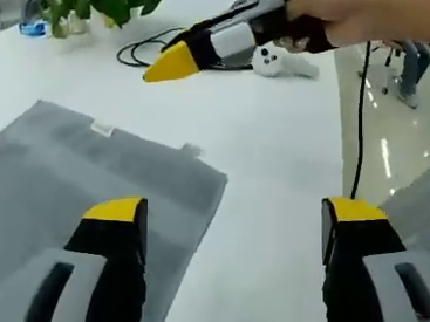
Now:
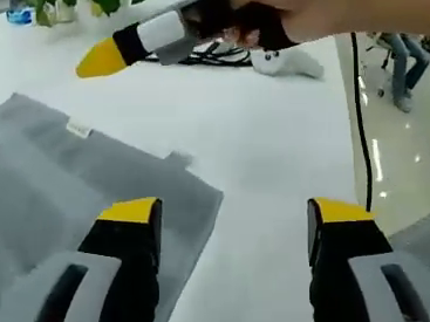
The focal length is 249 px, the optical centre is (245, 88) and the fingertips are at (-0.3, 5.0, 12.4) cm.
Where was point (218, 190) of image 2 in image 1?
[223, 174]
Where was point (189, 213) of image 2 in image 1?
[198, 193]
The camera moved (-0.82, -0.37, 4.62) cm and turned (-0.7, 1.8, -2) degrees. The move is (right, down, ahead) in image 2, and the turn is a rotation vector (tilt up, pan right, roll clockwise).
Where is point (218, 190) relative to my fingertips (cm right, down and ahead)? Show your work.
Same point in image 1: (223, 174)
Lens distortion: too large to triangulate
Depth ~ 21.4 cm
Right of the camera ~ -2.5 cm
Down from the camera ~ 9.3 cm
Offset = (right, down, depth) - fingertips = (-2.5, 9.3, 21.4) - (-0.3, 5.0, 12.4) = (-2.2, 4.3, 9.0) cm
Between the fingers? no
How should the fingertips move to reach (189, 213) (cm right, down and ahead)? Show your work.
Same point in image 1: (198, 193)
Lens distortion: too large to triangulate
Depth ~ 18.6 cm
Right of the camera ~ -4.7 cm
Down from the camera ~ 10.5 cm
Offset = (right, down, depth) - fingertips = (-4.7, 10.5, 18.6) - (-0.3, 5.0, 12.4) = (-4.4, 5.5, 6.2) cm
Between the fingers? no
